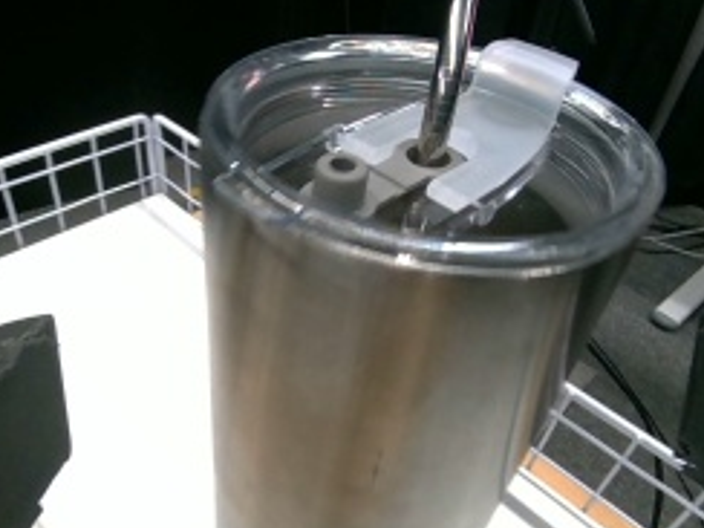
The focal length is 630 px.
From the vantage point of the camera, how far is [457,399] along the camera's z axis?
0.362 ft

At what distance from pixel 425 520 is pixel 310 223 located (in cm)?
7.8

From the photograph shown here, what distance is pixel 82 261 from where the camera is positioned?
1.058ft

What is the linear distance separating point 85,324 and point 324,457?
20.4 centimetres

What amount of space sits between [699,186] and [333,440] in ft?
7.696

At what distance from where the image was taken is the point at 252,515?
0.511 feet

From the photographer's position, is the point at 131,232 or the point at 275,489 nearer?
the point at 275,489

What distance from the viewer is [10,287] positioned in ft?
0.992

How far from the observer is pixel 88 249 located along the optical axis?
0.331 m

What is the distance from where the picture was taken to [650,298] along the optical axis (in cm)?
168.1

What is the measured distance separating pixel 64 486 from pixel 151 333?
0.274ft

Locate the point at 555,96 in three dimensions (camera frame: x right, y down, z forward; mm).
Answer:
(45, -38, 145)

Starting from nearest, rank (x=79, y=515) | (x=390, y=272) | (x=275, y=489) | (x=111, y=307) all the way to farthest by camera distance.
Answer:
(x=390, y=272) < (x=275, y=489) < (x=79, y=515) < (x=111, y=307)

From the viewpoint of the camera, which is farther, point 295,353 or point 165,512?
point 165,512

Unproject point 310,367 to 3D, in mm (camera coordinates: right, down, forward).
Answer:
(-8, 18, 111)

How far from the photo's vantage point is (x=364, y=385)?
0.109 metres

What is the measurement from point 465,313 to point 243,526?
0.339 ft

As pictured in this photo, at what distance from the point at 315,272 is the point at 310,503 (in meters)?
0.064

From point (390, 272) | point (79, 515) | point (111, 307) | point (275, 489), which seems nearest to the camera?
point (390, 272)

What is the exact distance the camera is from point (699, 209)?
2.133m

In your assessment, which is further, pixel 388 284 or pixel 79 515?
pixel 79 515

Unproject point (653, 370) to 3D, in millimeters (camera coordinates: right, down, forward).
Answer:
(692, 247, 1474)

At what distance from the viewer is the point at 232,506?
16.6 cm
